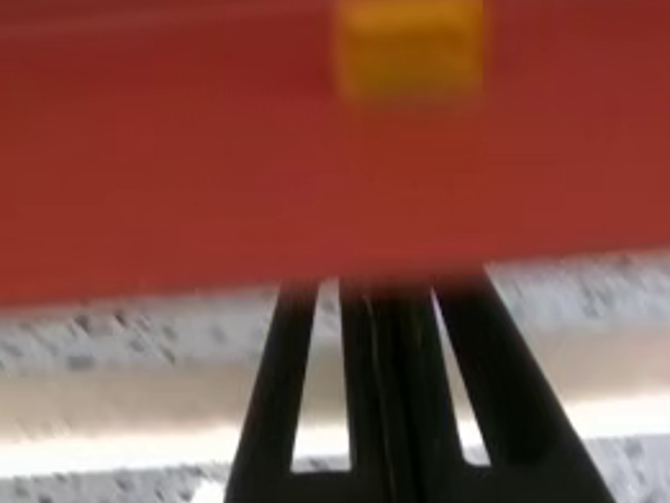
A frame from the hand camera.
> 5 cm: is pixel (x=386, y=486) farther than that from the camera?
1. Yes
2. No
1
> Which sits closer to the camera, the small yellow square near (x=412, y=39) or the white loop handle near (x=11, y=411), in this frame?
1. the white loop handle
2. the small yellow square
2
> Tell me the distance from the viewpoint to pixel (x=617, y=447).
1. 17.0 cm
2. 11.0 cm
1
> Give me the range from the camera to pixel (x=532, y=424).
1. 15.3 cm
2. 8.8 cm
2
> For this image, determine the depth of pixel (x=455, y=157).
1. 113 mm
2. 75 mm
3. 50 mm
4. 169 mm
2
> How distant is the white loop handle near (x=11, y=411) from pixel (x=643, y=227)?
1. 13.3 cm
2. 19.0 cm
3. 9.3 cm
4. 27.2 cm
3
